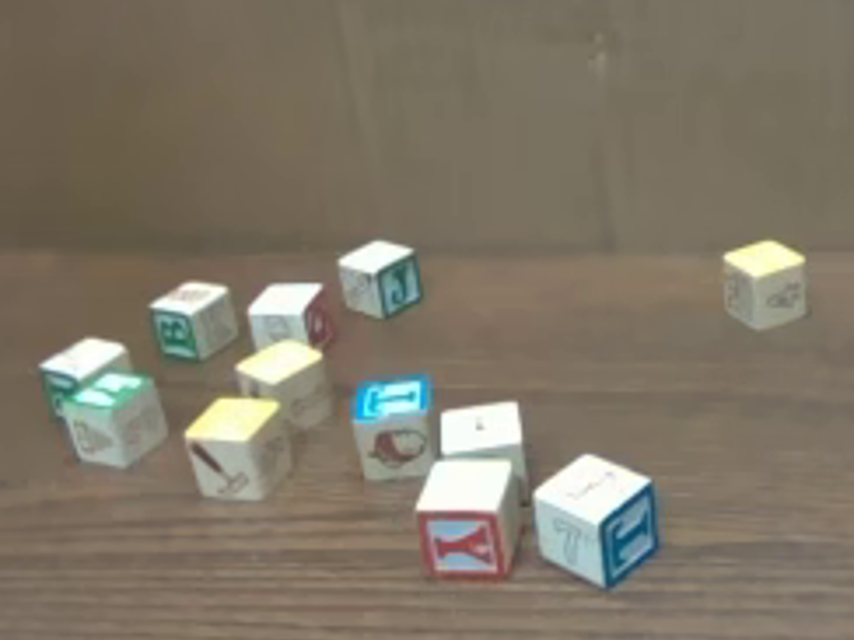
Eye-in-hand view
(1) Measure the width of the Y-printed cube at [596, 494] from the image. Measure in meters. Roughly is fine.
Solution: 0.04
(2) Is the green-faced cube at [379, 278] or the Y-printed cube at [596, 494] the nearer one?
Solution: Y-printed cube
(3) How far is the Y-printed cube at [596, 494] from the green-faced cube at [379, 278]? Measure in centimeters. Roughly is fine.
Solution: 25
